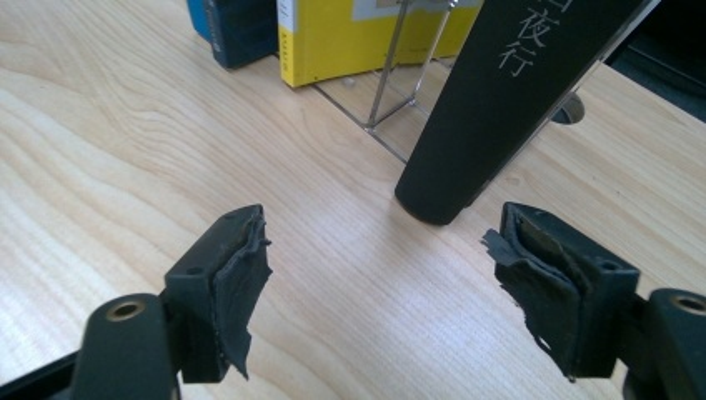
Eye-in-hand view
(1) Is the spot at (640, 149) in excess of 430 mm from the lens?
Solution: nope
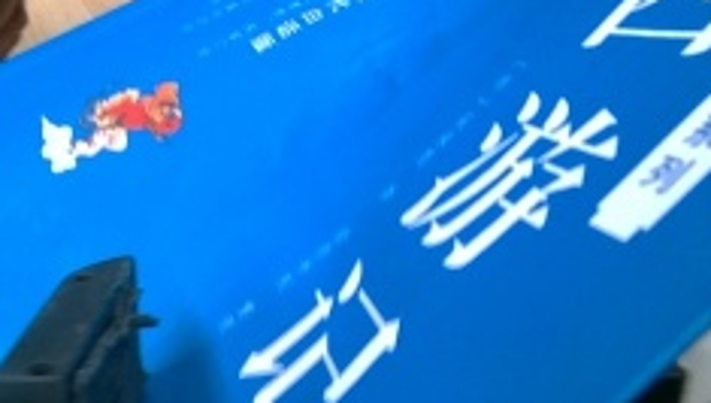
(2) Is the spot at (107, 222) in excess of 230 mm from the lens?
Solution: nope
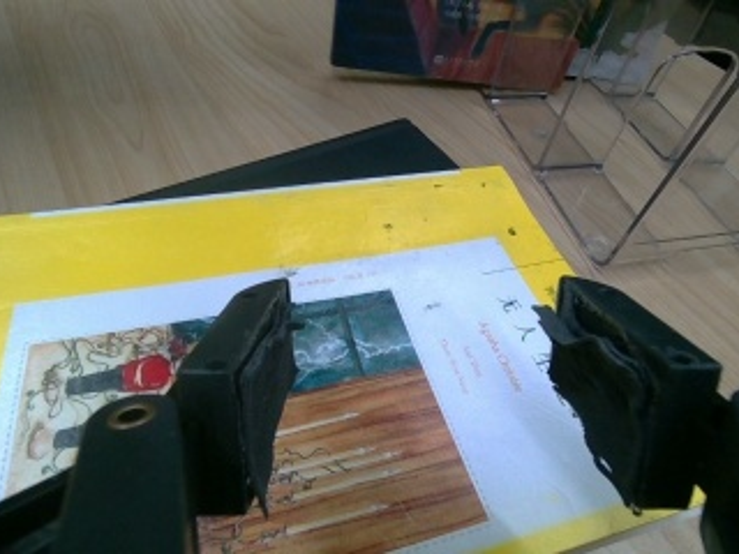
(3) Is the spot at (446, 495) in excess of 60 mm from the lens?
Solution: yep
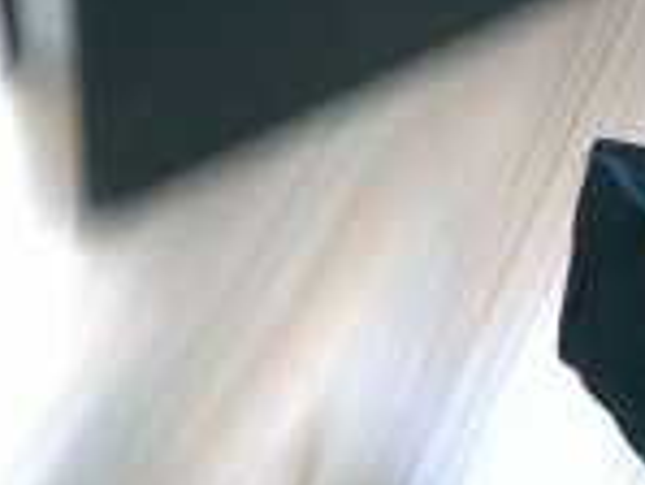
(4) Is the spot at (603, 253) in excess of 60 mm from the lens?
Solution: yep
